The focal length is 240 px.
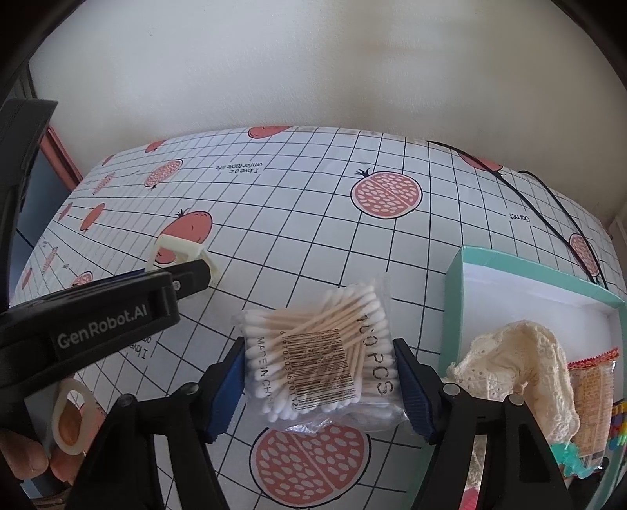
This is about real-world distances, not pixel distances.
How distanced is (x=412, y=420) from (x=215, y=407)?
2.91 inches

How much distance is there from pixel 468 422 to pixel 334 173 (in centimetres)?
22.5

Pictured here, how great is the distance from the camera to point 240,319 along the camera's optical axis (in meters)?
0.115

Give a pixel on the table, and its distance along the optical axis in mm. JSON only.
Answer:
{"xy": [313, 235], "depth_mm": 184}

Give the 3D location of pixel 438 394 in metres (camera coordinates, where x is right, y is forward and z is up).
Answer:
(0.043, 0.071, -0.042)

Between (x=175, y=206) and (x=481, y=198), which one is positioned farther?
(x=175, y=206)

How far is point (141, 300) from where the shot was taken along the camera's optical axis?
6.1 centimetres

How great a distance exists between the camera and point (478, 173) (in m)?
0.210

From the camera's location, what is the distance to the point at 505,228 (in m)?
0.169

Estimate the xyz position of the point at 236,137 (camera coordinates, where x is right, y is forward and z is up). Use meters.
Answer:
(-0.119, 0.297, 0.206)

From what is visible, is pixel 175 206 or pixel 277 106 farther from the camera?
pixel 277 106

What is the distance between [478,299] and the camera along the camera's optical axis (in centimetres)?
13.7

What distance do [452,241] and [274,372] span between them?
0.159 meters

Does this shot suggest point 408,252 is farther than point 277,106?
No

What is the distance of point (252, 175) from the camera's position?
23.8 centimetres

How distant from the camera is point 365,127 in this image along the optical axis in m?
0.323

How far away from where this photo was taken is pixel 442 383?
7.6 centimetres

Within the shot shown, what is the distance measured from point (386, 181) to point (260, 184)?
12.5 centimetres
